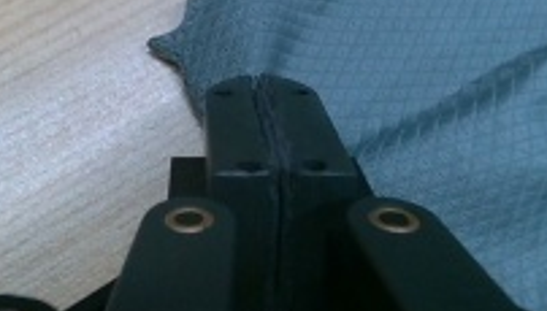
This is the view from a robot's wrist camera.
3D distance between pixel 404,4 and pixel 196,44 (mm): 42
Euclidean pixel 337,22–pixel 90,258 (mm): 64
spatial distance pixel 1,185 to pixel 404,28 (mm): 83
pixel 404,4 range from camera (mm): 117
